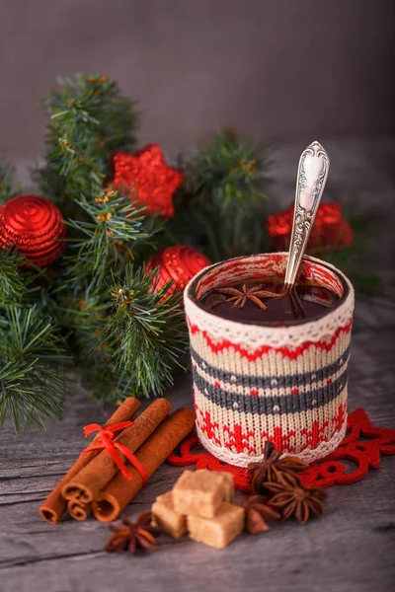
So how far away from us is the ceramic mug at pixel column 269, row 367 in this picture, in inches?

22 in.

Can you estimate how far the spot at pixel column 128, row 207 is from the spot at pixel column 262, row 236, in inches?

5 in.

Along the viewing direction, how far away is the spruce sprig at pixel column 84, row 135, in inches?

27 in.

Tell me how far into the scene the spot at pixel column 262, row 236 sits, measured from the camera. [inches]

30 in.

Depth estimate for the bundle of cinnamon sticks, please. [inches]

22 in.

